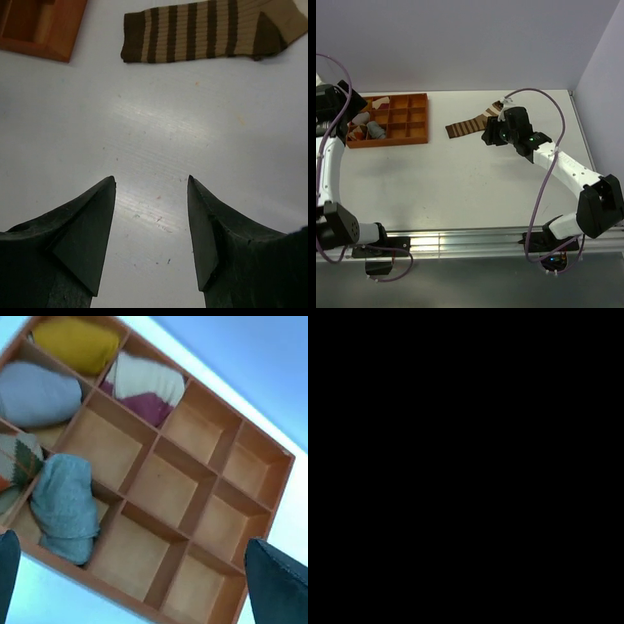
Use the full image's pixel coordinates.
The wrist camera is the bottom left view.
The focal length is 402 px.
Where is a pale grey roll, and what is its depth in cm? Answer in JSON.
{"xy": [32, 392], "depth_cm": 37.6}
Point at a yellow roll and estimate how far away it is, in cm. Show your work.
Position in the image: (75, 341)
Endpoints: (45, 321), (111, 360)
Size in pixels = √((111 − 45)² + (360 − 321)²) = 77 px
Real size ≈ 7.6 cm
Depth = focal length × real size / size in pixels = 402 × 7.6 / 77 = 39.7 cm
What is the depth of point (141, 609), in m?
0.390
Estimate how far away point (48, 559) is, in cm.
36.1
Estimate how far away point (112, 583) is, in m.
0.423
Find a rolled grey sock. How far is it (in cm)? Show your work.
Position in the image: (66, 507)
Endpoints: (56, 454), (71, 562)
Size in pixels = √((71 − 56)² + (562 − 454)²) = 109 px
Real size ≈ 10.1 cm
Depth = focal length × real size / size in pixels = 402 × 10.1 / 109 = 37.2 cm
